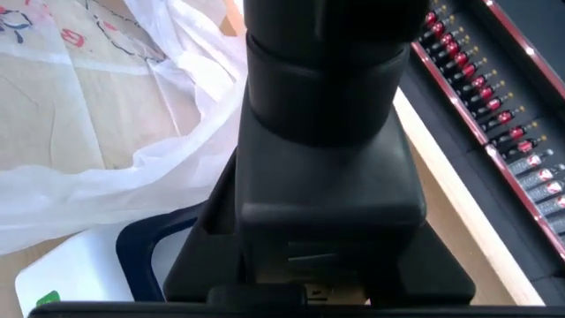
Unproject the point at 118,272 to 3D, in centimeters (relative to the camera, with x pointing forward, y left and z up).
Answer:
(11.9, 6.8, -4.8)

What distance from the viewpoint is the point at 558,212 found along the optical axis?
4.567ft

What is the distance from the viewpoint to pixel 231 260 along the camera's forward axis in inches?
2.80

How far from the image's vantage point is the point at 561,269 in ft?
4.601

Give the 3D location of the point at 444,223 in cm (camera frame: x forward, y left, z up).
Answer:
(27.7, -15.9, -6.4)

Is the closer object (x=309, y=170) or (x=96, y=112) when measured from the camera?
(x=309, y=170)

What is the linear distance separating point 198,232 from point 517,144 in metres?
1.963

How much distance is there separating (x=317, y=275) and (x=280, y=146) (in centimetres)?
3.5

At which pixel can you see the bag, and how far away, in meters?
[107, 115], 0.224 meters

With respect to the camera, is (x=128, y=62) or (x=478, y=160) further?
(x=478, y=160)

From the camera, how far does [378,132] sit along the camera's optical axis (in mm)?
69

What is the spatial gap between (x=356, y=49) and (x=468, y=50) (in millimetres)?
2146

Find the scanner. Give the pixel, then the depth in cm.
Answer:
[79, 274], 12.0 cm

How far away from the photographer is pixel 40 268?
12.6 cm

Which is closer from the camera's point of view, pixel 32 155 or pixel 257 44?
pixel 257 44

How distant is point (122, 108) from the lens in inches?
9.39

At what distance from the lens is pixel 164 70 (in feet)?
0.959

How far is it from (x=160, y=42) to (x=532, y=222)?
6.353ft

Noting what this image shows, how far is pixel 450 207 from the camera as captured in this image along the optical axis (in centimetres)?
25.2
